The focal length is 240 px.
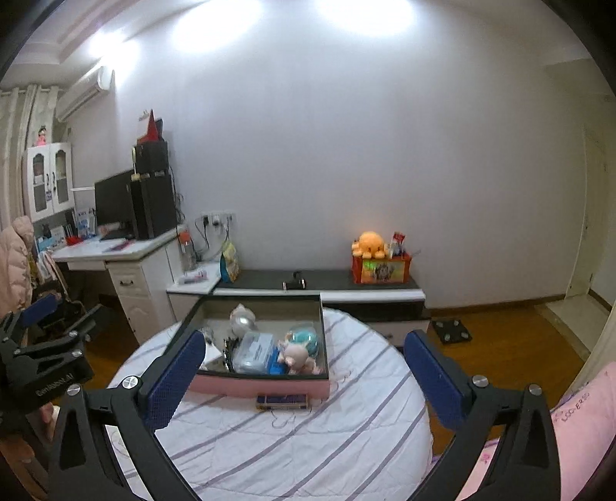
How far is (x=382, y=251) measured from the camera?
1.266m

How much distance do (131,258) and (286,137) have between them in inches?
43.07

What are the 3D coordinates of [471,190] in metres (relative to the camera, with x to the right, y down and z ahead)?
(1.144, -0.498, 1.260)

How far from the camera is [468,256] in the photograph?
4.693ft

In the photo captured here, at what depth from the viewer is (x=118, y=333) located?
1.429 m

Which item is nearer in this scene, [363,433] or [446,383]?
[446,383]

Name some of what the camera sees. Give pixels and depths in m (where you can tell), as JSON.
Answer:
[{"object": "teal dome", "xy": [304, 339]}, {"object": "clear lidded box", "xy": [256, 351]}, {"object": "flat dark blue box", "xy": [283, 401], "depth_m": 0.315}]

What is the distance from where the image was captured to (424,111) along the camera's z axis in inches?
43.58

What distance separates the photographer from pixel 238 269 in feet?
4.941

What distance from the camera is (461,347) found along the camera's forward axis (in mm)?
1248

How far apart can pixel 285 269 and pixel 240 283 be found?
313mm

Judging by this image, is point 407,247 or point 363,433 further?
point 407,247

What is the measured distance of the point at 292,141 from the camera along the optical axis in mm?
1250

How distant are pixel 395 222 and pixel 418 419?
1.294 meters

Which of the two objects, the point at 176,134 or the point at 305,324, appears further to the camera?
the point at 176,134

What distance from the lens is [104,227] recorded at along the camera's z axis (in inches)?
58.83

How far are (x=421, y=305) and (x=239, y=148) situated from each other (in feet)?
4.568

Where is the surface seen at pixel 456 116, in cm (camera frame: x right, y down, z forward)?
(100.3, -96.8, 108.2)
